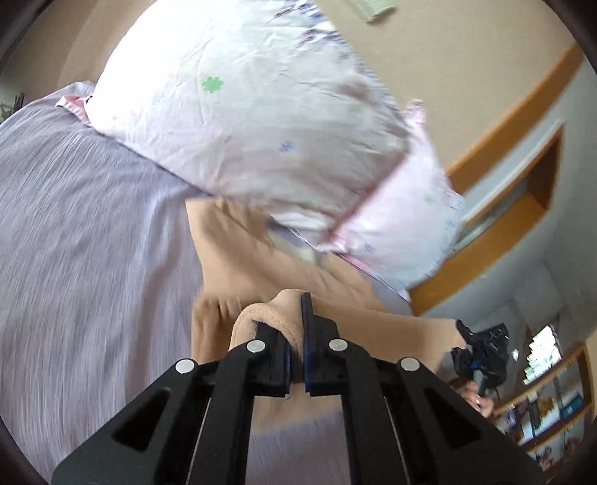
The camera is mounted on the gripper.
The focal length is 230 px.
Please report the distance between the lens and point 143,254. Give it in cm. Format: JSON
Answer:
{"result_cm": 19}
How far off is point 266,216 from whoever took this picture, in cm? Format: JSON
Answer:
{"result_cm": 37}
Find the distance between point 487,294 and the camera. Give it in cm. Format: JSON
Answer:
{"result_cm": 151}
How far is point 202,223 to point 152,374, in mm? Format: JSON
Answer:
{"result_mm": 181}
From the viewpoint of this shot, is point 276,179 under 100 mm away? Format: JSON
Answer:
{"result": false}
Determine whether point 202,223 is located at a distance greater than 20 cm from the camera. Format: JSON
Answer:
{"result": true}
